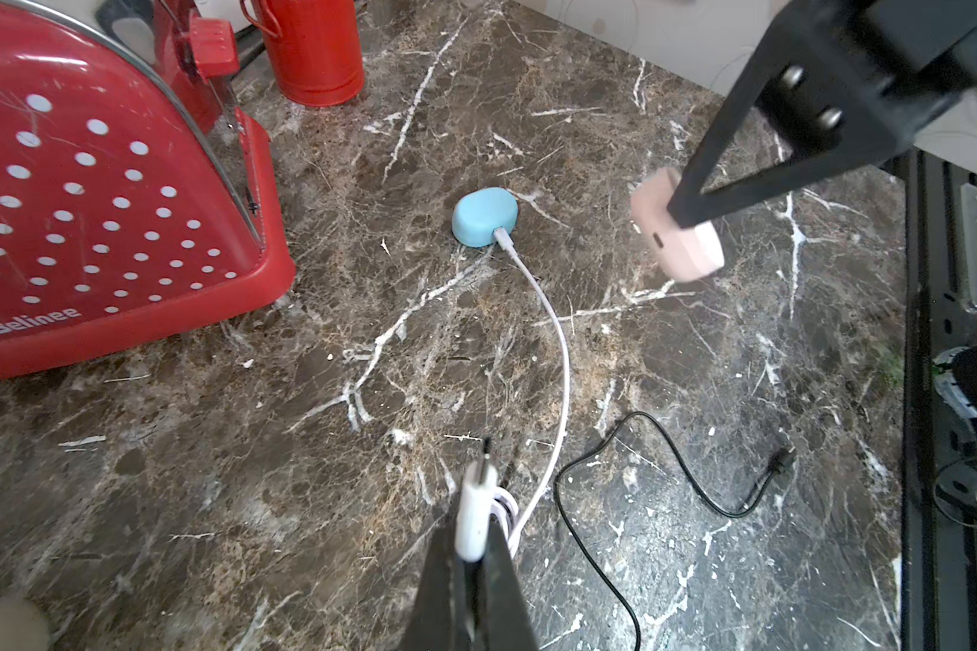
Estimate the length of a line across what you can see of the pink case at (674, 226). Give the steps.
Physical span ≈ 6.0 cm
Endpoints: (645, 178), (705, 276)
Span in the image = √((705 - 645)² + (276 - 178)²) = 115 px
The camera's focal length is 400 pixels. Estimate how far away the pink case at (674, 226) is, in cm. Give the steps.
Distance from the camera = focal length × physical span / span in the image = 400 × 6.0 / 115 = 20.9 cm
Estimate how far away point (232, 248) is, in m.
0.25
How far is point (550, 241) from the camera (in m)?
0.36
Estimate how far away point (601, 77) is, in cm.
47.5
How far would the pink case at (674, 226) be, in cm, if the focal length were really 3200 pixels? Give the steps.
Distance from the camera = focal length × physical span / span in the image = 3200 × 6.0 / 115 = 167.0 cm
